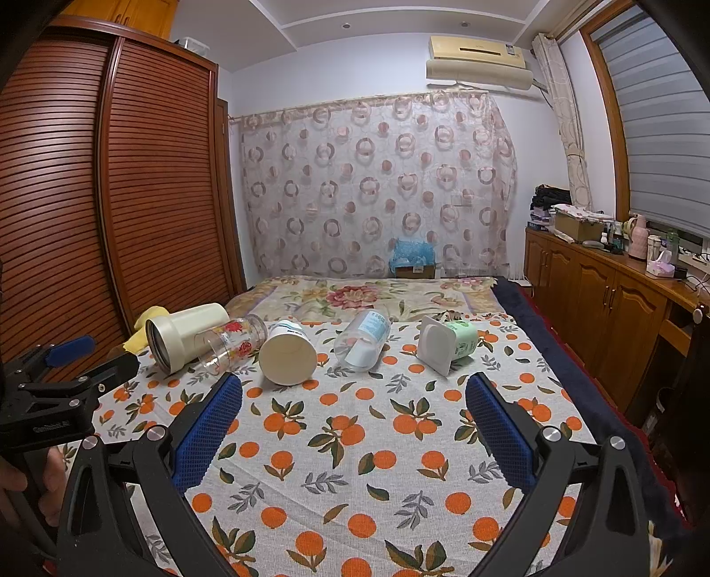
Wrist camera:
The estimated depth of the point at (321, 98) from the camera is 184.4 centimeters.
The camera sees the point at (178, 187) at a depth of 99.2 centimeters.
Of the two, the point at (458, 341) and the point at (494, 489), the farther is the point at (458, 341).
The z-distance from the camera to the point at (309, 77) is 177.8 centimeters.
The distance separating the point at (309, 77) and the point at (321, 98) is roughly 27.7 centimeters.
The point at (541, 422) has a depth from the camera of 21.5 centimeters.
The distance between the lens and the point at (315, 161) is 204.3 centimeters.
